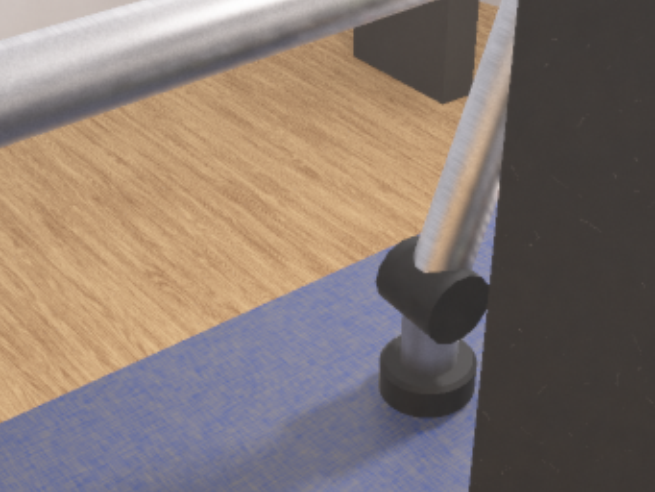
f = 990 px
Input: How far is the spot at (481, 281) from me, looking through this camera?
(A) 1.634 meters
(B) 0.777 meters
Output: (B)
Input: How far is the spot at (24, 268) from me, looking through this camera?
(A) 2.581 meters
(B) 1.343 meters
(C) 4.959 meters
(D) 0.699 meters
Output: (A)
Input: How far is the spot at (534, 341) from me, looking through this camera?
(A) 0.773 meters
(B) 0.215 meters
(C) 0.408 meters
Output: (C)
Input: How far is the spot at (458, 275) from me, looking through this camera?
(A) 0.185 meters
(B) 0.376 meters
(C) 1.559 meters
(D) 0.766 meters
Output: (D)
